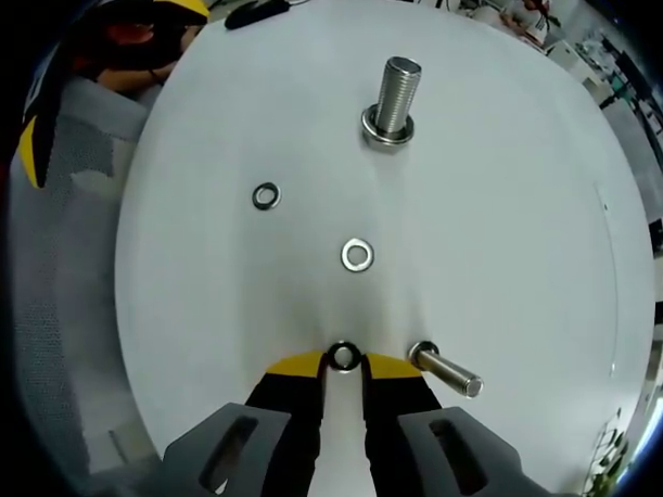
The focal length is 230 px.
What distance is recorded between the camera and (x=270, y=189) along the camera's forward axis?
0.469 ft

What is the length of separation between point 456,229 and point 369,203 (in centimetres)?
6.0

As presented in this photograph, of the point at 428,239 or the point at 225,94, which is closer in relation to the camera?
the point at 428,239

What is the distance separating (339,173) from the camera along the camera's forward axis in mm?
144

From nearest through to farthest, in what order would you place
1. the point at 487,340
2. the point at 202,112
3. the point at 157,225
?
1. the point at 487,340
2. the point at 157,225
3. the point at 202,112

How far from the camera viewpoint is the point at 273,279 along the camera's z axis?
5.18 inches

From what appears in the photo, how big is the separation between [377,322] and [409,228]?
2.36 inches

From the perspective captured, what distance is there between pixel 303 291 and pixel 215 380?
0.086m

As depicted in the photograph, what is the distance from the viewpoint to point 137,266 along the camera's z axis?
0.446 ft

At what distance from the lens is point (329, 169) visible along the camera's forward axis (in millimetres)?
145

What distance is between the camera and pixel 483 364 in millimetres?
116

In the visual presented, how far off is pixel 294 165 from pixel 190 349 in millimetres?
144

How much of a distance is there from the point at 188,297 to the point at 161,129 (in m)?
0.179

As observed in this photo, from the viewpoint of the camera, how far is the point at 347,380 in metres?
0.118

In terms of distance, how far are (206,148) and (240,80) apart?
0.089 meters

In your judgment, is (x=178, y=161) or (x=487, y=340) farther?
(x=178, y=161)

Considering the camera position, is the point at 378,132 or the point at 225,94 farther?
the point at 225,94

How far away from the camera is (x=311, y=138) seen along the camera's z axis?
151mm

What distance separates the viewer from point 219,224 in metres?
0.140

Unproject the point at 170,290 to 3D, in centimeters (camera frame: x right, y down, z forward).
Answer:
(-11.3, 2.8, 13.1)

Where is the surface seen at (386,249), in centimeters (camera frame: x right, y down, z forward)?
(3.3, 0.0, 13.3)

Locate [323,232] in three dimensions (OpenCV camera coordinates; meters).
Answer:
(-0.004, -0.009, 0.136)

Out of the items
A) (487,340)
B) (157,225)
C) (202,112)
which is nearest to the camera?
(487,340)
